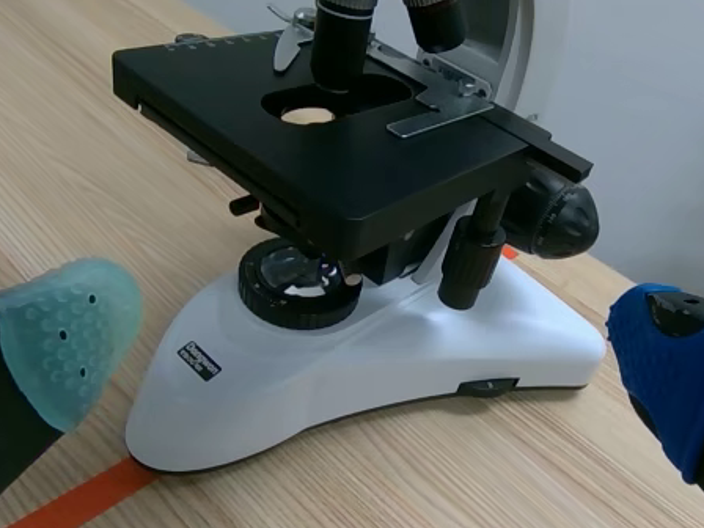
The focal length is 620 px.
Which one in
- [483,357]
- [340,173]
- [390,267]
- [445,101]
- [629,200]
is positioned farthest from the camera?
[629,200]

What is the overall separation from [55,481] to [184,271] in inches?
6.86

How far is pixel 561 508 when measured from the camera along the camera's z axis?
1.137 feet

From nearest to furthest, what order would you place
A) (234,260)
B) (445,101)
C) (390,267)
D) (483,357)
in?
(445,101), (390,267), (483,357), (234,260)

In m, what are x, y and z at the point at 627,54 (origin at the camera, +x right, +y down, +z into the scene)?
(0.639, -0.488, 1.380)

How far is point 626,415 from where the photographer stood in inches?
16.44

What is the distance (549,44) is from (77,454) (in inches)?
12.63

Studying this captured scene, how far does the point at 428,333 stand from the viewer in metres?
0.354

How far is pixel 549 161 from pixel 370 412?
7.58 inches

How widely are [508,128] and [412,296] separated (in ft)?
0.383

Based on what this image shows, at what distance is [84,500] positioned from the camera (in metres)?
0.305

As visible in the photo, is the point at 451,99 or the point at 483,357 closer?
the point at 451,99

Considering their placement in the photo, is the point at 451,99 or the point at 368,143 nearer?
the point at 368,143

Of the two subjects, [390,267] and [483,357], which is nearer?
[390,267]

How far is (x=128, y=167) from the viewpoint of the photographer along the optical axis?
538mm

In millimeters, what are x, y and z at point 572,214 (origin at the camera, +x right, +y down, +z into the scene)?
(127, -29, 344)

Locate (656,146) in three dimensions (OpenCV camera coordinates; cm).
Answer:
(74.7, -29.0, 145.0)

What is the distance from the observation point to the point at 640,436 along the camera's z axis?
40.4 cm

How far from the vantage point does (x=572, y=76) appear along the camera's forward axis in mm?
1461

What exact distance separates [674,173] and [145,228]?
54.54 inches

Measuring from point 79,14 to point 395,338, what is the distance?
64.5cm

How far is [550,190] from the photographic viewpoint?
34.4 cm

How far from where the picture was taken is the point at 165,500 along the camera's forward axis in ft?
1.022
